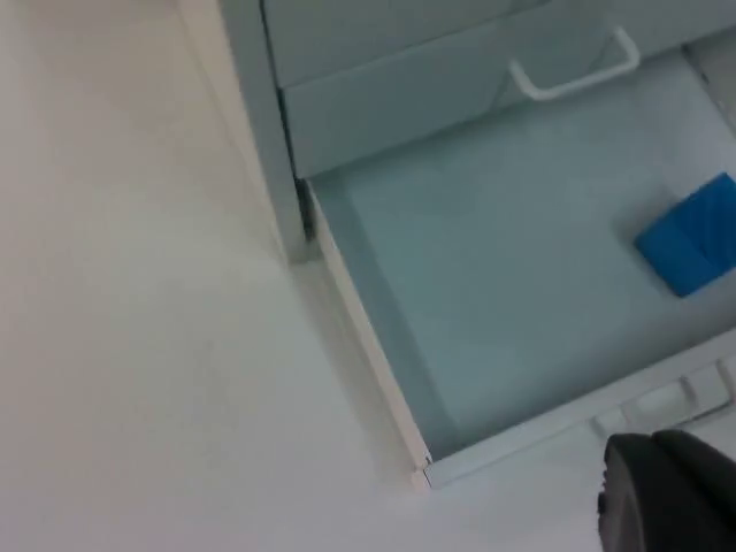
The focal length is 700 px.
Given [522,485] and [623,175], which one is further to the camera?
[623,175]

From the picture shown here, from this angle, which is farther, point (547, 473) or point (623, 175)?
point (623, 175)

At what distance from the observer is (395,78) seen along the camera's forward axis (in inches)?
13.65

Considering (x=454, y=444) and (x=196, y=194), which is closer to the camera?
(x=454, y=444)

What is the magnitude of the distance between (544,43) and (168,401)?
0.30 meters

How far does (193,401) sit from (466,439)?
0.553 feet

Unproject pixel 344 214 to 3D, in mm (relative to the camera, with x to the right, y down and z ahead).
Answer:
(-18, -49, 464)

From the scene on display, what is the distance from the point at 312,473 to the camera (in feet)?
1.37

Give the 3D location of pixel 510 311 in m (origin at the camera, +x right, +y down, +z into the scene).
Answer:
(0.088, 0.014, 0.451)

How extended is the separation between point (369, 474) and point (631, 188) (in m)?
0.27

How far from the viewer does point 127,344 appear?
455mm

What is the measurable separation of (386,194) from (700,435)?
9.62 inches

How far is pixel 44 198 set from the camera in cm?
50.5

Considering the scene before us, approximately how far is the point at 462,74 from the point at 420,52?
0.121 feet

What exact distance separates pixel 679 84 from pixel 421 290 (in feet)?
0.83

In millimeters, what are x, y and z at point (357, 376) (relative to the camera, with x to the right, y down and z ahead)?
(-10, 56, 444)

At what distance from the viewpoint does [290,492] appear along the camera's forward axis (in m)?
0.41

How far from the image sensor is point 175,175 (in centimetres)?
51.2

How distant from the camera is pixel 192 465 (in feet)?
1.38

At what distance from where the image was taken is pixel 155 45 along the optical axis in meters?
0.57

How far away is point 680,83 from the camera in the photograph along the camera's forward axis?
52.1 centimetres
